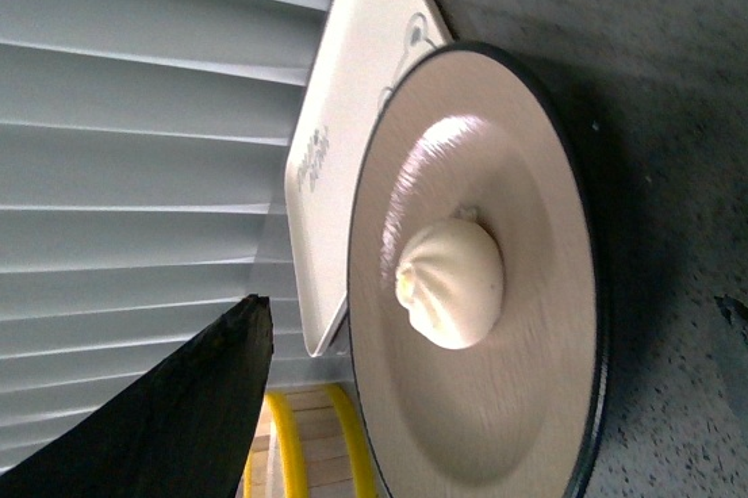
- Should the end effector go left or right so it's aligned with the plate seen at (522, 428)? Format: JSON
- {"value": "right"}
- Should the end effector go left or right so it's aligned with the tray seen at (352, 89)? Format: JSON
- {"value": "left"}
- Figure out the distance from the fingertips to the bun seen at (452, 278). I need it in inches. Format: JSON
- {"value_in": 5.0}
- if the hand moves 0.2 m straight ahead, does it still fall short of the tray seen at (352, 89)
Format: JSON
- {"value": true}
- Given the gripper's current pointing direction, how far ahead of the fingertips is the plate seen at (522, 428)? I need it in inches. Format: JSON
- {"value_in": 2.4}
